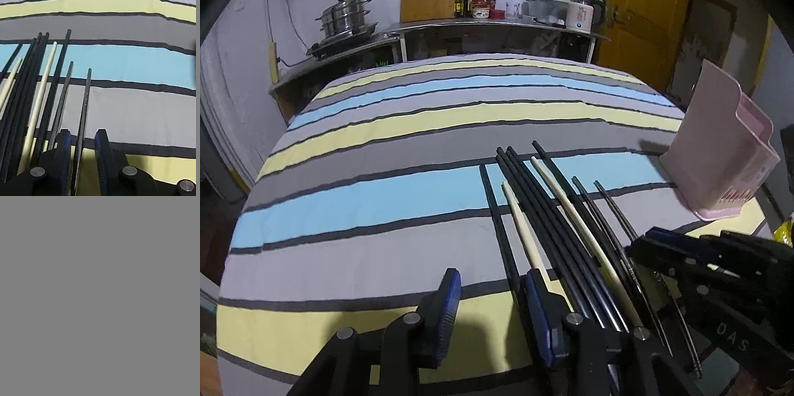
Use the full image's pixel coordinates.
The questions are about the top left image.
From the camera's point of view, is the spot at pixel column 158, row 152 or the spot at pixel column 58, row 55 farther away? It's the spot at pixel column 58, row 55.
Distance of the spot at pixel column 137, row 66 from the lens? Depth: 16.3 cm.
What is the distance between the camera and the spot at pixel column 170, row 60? About 16.4 cm from the camera.
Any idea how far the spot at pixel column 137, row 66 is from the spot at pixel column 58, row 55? About 7.7 cm.
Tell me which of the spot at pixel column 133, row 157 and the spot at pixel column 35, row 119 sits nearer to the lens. It looks like the spot at pixel column 133, row 157 is nearer.
